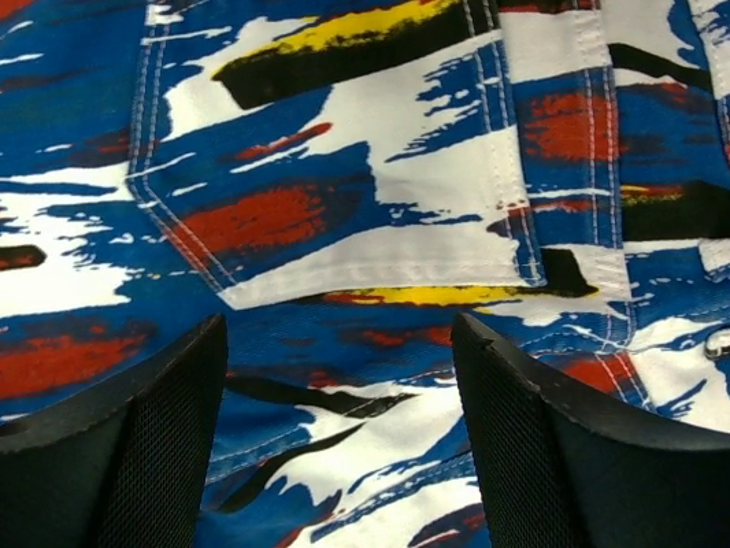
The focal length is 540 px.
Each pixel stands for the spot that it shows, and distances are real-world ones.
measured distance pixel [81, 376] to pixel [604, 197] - 22.8cm.
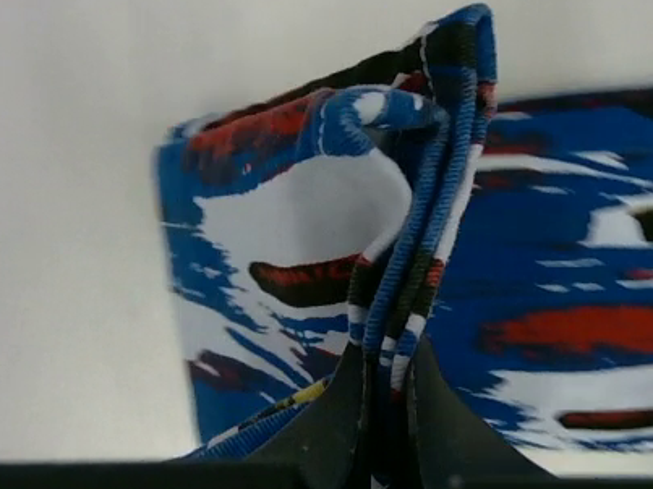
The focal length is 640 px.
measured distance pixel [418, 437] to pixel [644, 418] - 31.8cm.
